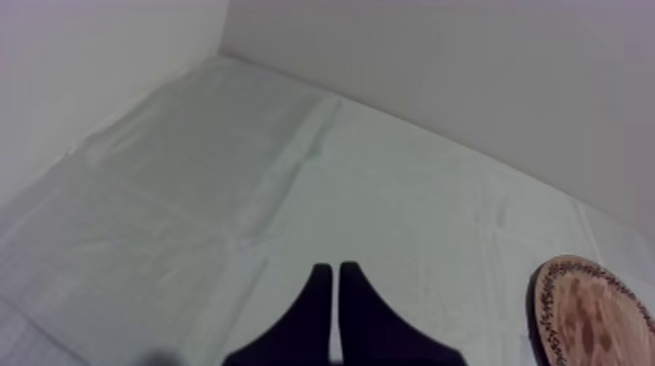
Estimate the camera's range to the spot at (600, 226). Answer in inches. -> The estimated depth of the spot at (600, 226) from the camera is 22 inches.
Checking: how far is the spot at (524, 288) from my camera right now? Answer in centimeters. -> From the viewpoint of this photo, the spot at (524, 288) is 39 centimeters away.
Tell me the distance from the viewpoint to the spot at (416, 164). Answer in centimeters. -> The z-distance from the camera to the spot at (416, 164) is 54 centimeters.
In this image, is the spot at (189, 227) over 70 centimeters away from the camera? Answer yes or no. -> No.
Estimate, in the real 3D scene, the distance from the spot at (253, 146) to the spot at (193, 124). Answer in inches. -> The Euclidean distance from the spot at (253, 146) to the spot at (193, 124) measures 4 inches.
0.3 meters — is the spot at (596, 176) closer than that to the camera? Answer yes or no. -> No.
